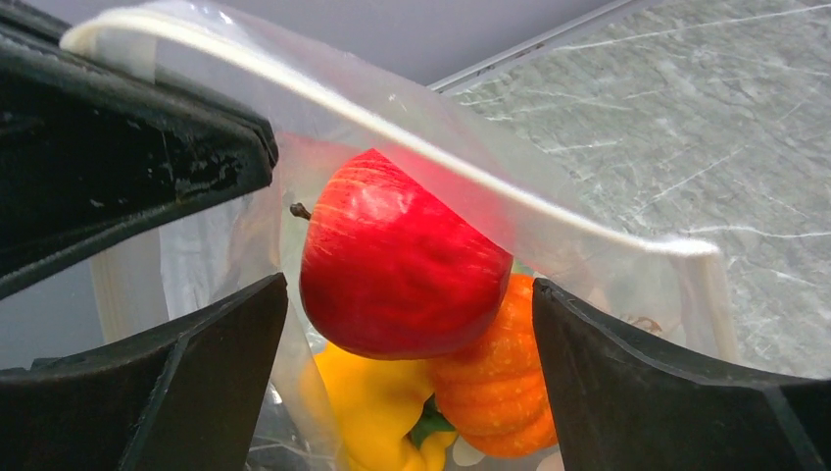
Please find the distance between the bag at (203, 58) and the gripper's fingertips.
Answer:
My estimate: 9.4 cm.
